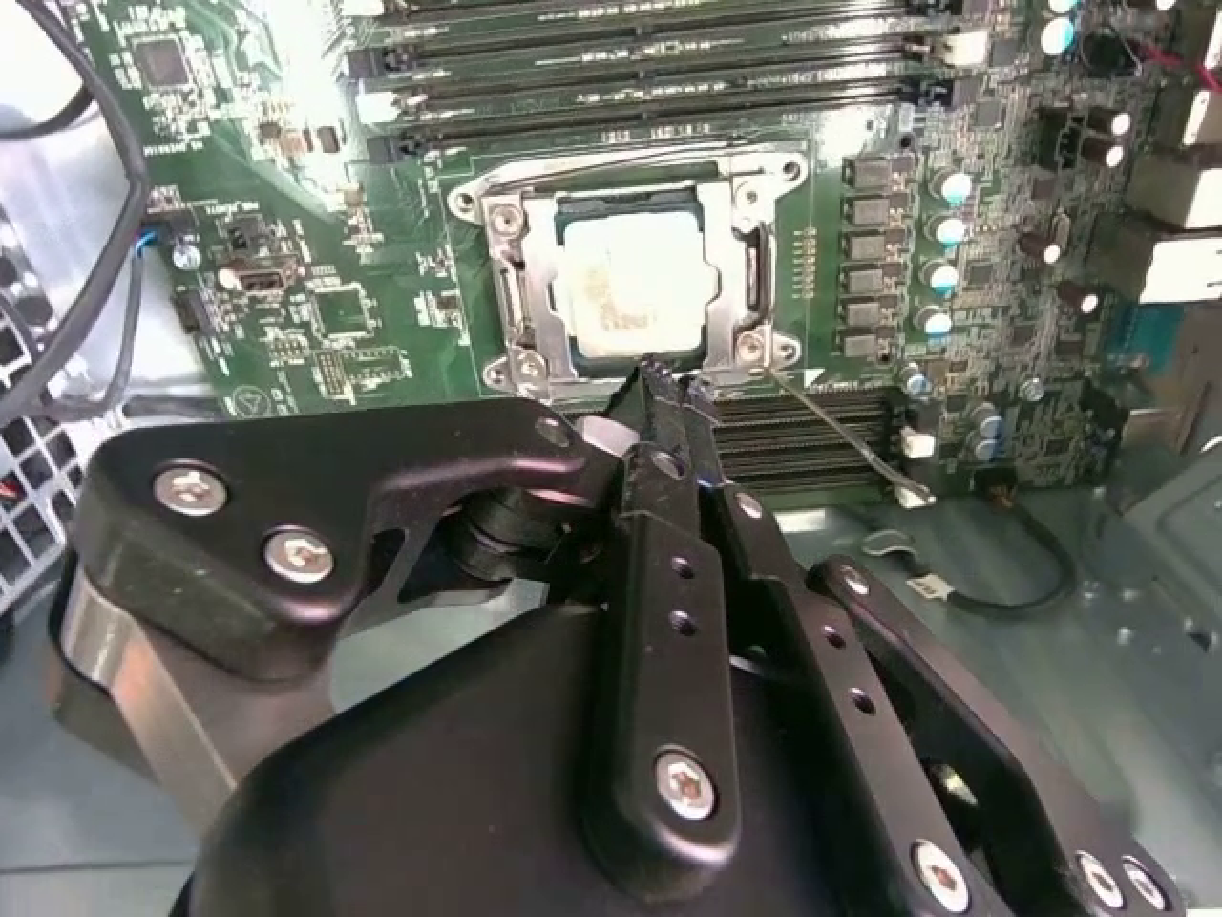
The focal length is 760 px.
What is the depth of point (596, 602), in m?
0.094
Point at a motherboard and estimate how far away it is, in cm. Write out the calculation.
Pixel: (422, 201)
Endpoints: (159, 248), (1161, 248)
Span in pixels = 1161 − 159 = 1002 px
True span ≈ 28.2 cm
Depth = focal length × true span ÷ span in pixels = 760 × 28.2 ÷ 1002 = 21.4 cm
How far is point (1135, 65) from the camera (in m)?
0.184
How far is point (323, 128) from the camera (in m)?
0.209
